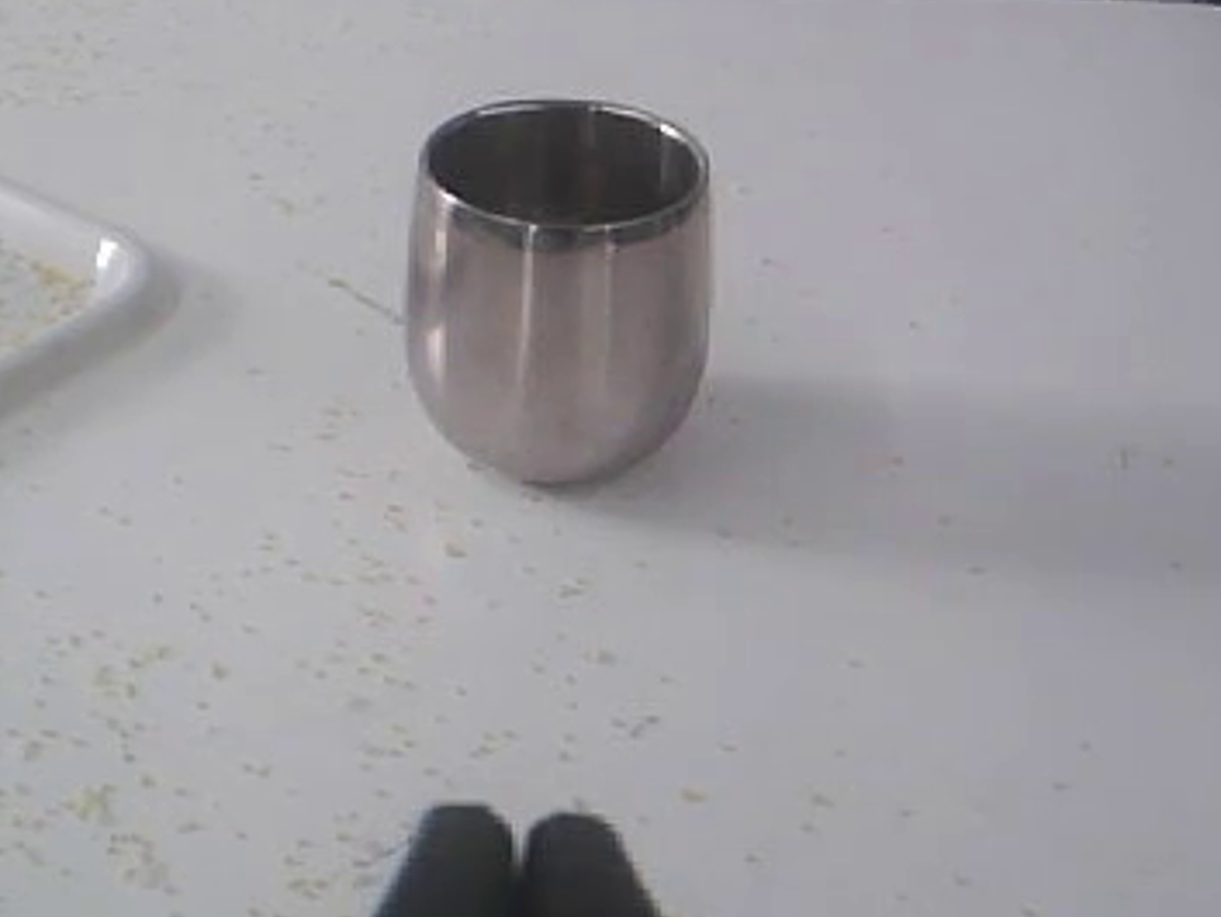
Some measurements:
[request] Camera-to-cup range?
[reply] around 39.9 centimeters
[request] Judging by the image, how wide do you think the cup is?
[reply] around 7.6 centimeters
